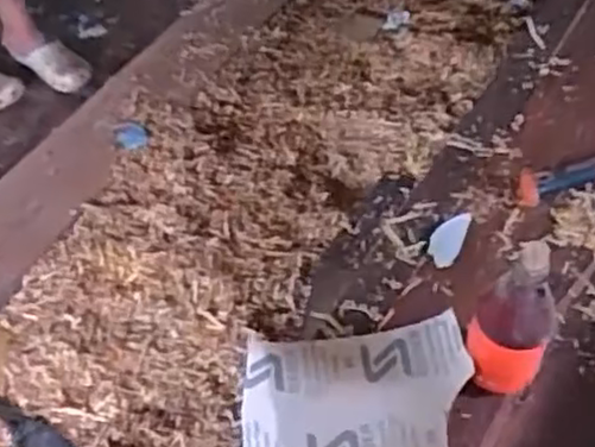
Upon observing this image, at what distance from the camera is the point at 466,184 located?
0.900 meters

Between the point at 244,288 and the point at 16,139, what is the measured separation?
0.822 m

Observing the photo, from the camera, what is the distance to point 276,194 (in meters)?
1.810

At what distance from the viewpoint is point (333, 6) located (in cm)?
222.7

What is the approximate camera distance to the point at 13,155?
80.61 inches

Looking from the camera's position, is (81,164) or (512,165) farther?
(81,164)

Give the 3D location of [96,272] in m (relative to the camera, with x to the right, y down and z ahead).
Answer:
(-0.431, 0.106, 1.734)

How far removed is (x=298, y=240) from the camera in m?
1.713

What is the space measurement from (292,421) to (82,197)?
1252mm

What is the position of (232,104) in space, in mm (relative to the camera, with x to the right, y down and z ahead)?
(-164, -302, 2024)

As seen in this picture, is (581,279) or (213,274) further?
(213,274)

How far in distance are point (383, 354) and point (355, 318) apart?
0.193 ft

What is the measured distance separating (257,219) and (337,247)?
91.5 cm

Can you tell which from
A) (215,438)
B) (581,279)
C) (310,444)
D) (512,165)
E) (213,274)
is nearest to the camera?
(310,444)

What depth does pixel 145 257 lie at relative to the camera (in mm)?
1736

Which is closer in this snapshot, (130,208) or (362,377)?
(362,377)

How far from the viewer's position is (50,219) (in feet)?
5.968

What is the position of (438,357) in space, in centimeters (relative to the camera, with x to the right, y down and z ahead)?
(13.1, 12.4, 72.8)

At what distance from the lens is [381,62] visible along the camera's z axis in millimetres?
2037

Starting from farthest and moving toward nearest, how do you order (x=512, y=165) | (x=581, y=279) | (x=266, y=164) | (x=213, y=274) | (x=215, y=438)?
1. (x=266, y=164)
2. (x=213, y=274)
3. (x=215, y=438)
4. (x=512, y=165)
5. (x=581, y=279)

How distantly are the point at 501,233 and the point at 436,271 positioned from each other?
0.091m

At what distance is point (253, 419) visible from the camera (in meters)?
0.710

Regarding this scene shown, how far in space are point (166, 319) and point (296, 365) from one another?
3.010ft
